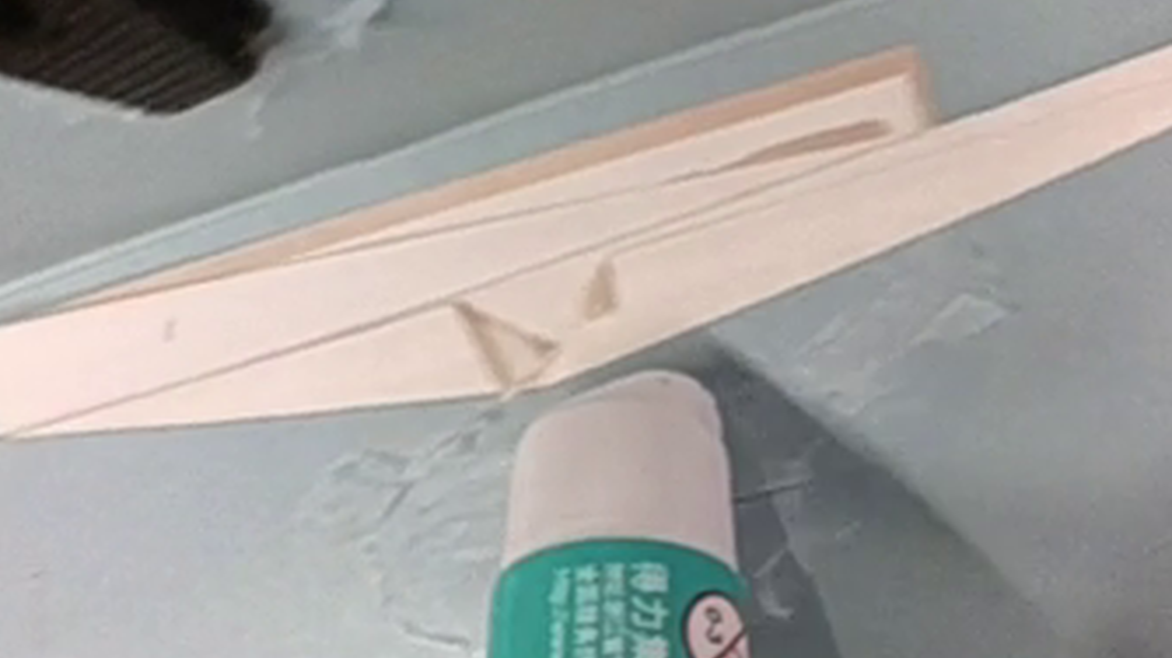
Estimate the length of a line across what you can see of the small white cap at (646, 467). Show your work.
Physical size ≈ 2.0 cm
Edges: (517, 466), (730, 469)
Size in the image = √((730 - 517)² + (469 - 466)²) = 213 px
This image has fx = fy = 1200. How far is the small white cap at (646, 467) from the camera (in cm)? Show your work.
Distance from the camera = focal length · physical size / size in the image = 1200 · 2.0 / 213 = 11.3 cm
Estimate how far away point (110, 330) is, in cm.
14.1
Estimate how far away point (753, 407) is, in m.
0.12
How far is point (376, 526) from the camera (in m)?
0.13
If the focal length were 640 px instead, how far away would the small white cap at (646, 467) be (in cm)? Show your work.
Distance from the camera = focal length · physical size / size in the image = 640 · 2.0 / 213 = 6.0 cm
